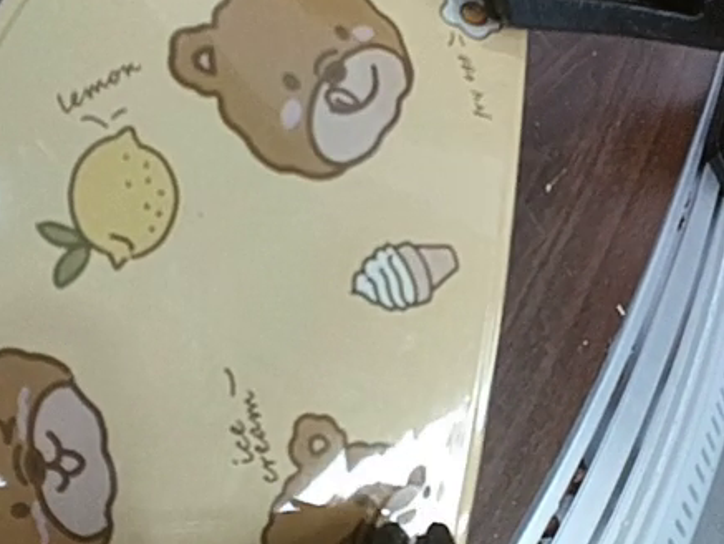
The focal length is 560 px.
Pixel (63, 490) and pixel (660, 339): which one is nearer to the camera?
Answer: Pixel (63, 490).
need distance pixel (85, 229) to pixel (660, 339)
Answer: About 26.0 centimetres.
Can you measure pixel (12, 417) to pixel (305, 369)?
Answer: About 4.9 centimetres.
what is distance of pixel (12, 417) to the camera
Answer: About 6.9 centimetres.
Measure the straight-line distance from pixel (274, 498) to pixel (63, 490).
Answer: About 3.4 centimetres.
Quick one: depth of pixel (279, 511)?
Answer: About 8.8 centimetres.
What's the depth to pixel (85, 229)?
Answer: About 7.8 centimetres.
